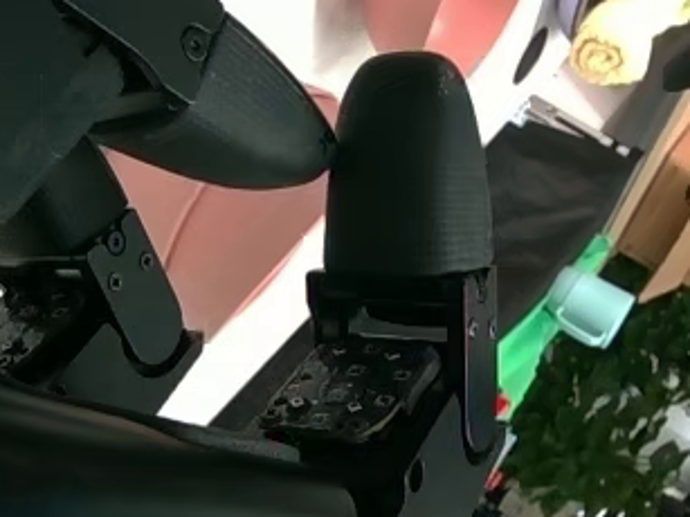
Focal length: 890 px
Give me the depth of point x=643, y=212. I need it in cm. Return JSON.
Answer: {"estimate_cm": 207.9}
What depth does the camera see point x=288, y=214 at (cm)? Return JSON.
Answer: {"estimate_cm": 41.1}
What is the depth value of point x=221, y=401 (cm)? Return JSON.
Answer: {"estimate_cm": 62.6}
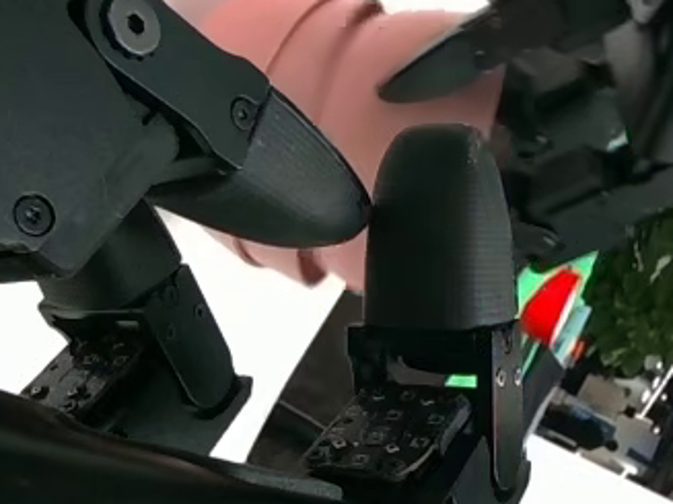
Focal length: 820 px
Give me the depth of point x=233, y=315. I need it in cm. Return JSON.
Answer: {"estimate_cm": 48.6}
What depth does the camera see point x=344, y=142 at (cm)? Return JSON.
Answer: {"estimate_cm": 27.3}
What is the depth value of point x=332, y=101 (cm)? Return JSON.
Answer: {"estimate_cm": 27.7}
